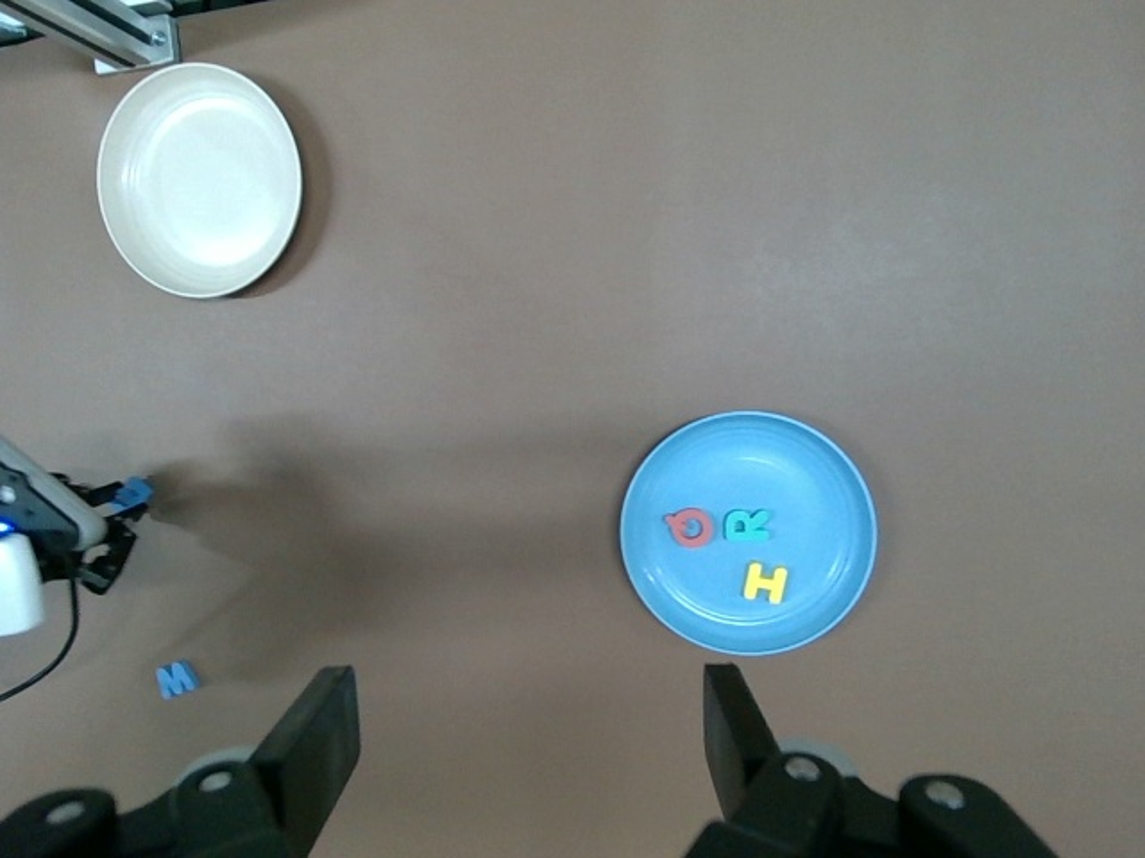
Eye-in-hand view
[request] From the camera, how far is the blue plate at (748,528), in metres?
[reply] Approximately 0.558 m.
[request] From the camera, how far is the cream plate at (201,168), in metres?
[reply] Approximately 0.617 m.
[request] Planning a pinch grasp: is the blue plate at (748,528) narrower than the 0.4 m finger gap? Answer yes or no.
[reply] Yes.
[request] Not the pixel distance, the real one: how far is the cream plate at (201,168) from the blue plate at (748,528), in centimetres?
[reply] Roughly 57.3 cm.
